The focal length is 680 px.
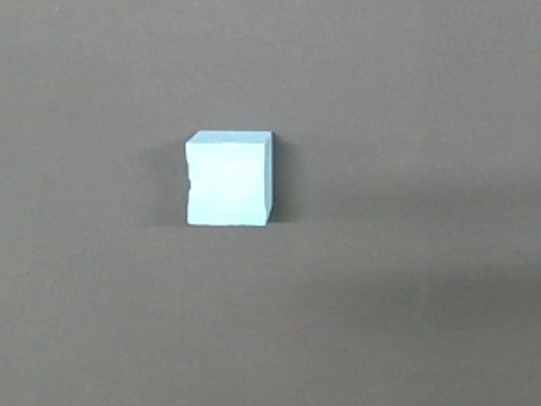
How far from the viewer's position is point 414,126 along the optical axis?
1.757ft

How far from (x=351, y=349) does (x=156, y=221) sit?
20.0 centimetres

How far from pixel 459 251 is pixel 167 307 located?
25.5cm

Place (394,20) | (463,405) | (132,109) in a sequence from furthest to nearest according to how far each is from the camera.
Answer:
(463,405) → (132,109) → (394,20)

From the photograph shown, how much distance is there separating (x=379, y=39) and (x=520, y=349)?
292mm

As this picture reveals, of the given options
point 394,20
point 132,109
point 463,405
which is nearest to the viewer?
point 394,20

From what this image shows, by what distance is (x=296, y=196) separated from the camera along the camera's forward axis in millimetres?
559

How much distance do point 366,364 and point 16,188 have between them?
0.334 metres

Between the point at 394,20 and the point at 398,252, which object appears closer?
the point at 394,20

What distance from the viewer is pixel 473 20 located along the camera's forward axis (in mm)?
511

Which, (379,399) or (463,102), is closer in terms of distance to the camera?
(463,102)

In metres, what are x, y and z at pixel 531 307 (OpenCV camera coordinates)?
(0.223, 0.089, 0.566)

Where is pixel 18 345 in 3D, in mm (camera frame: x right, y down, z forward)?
(-223, 127, 615)

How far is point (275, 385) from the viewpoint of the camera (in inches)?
23.80

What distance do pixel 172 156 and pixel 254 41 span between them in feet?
0.377

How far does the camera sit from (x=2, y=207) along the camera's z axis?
583mm

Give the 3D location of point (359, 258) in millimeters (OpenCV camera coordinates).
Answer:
(76, 46, 568)

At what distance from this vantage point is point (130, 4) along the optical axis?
531 millimetres

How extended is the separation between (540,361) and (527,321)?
4.1 cm

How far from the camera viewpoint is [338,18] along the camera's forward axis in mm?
519

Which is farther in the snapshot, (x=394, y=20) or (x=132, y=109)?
(x=132, y=109)

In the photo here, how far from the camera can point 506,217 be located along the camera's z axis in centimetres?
54.8

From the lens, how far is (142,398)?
61.9 cm
